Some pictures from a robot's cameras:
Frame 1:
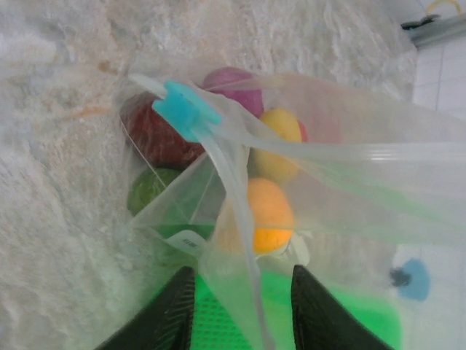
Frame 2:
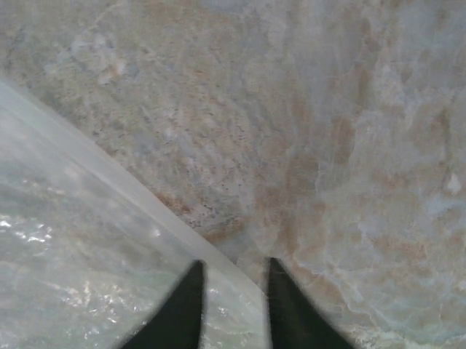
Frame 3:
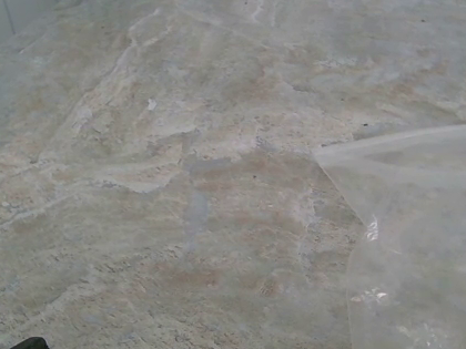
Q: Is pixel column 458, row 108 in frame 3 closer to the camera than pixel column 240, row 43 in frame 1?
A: yes
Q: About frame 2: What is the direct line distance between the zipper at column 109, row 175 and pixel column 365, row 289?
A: about 11.2 cm
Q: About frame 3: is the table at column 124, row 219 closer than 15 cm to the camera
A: no
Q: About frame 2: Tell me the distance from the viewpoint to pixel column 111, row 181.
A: about 9.4 cm
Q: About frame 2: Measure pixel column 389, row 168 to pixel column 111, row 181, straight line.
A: about 9.7 cm
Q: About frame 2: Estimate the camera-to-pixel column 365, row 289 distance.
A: about 12.1 cm
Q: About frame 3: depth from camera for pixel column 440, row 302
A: about 16.0 cm
